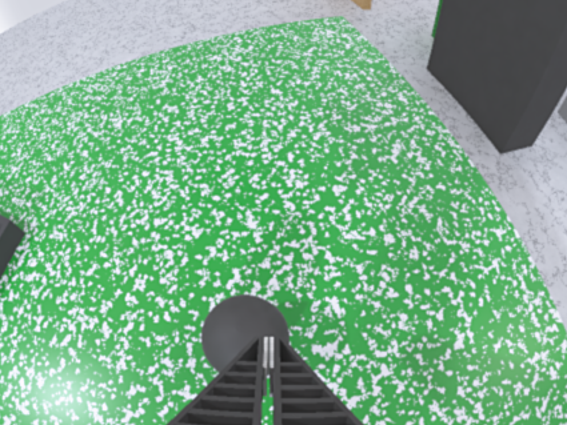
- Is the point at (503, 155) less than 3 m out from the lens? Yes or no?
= Yes
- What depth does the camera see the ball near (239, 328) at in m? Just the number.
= 0.159
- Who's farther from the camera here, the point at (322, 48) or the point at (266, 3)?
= point at (266, 3)
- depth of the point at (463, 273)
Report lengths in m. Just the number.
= 0.220
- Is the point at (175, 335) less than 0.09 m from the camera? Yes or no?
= No
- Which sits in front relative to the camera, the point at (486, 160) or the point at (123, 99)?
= point at (123, 99)
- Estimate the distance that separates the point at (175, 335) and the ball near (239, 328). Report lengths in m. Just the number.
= 0.073
